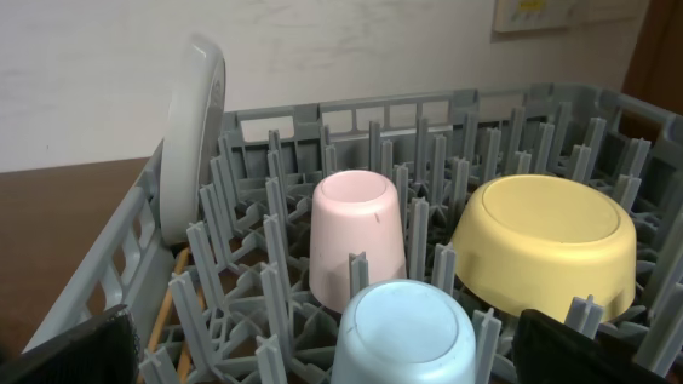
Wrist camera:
What's the camera's distance to the blue cup at 406,337, in millimeters? approximately 167 mm
What's the camera's distance to point 197,234, in millimeters? approximately 272 mm
What's the camera's distance to point 610,356, in millimeters? approximately 71 mm
What's the camera's distance to point 503,104, in millimeters? approximately 518 mm
